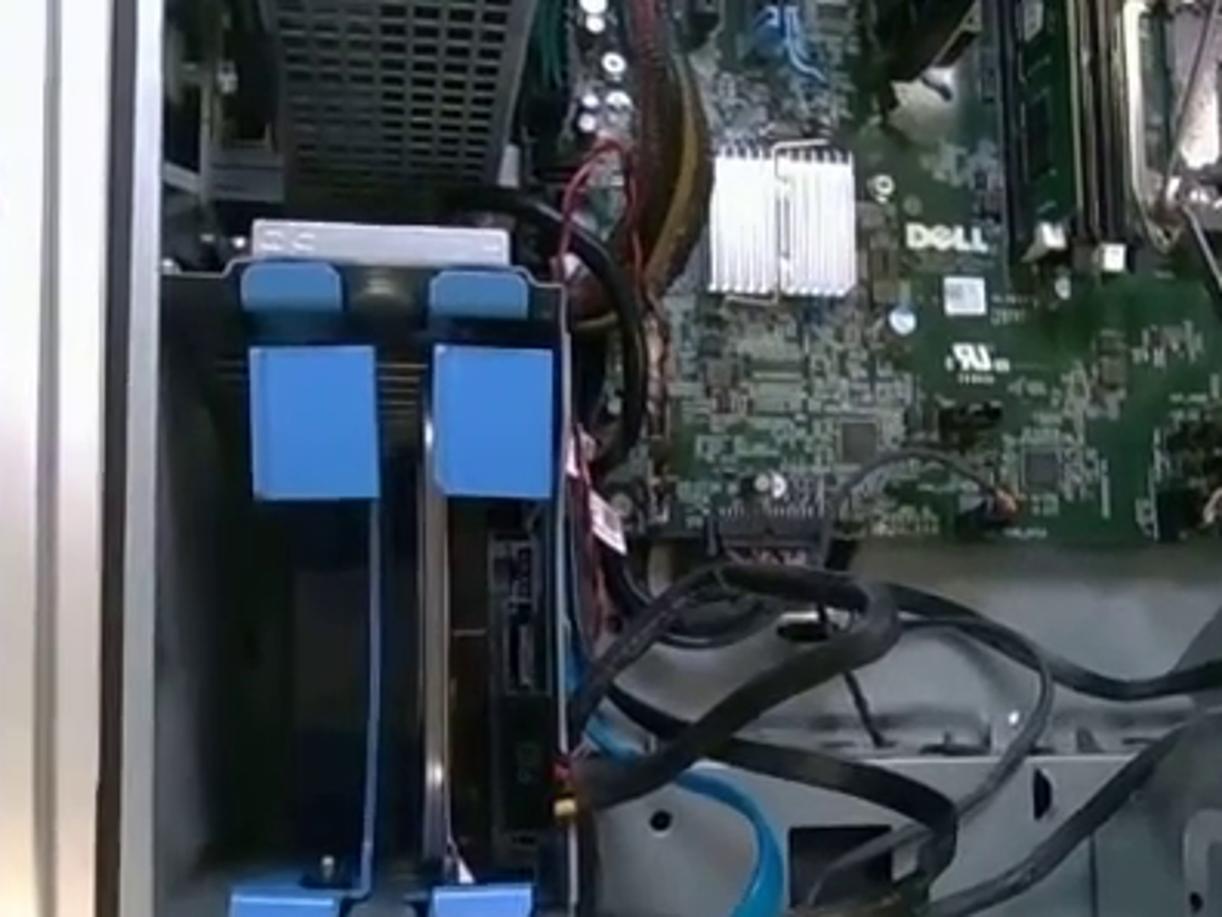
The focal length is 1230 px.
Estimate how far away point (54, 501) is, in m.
0.35
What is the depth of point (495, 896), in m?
0.20
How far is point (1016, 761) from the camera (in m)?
0.27
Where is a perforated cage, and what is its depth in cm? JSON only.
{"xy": [396, 20], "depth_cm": 23.3}
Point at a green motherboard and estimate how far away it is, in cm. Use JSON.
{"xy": [1087, 387], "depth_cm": 37.1}
